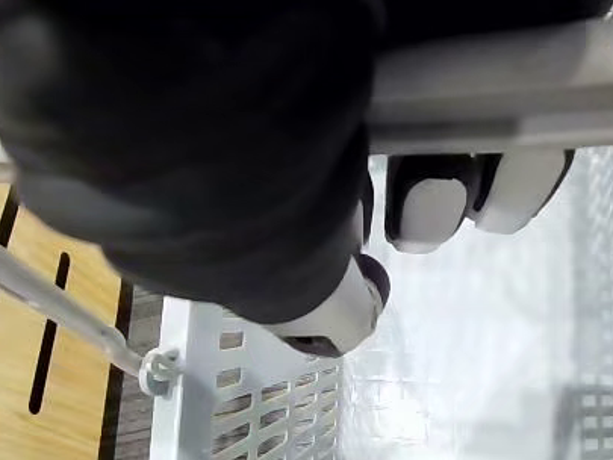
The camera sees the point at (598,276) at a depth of 31.1 cm.
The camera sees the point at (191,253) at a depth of 6.3 cm.
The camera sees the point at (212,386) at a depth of 21.2 cm.
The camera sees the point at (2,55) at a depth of 4.3 cm.
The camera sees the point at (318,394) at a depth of 30.6 cm.
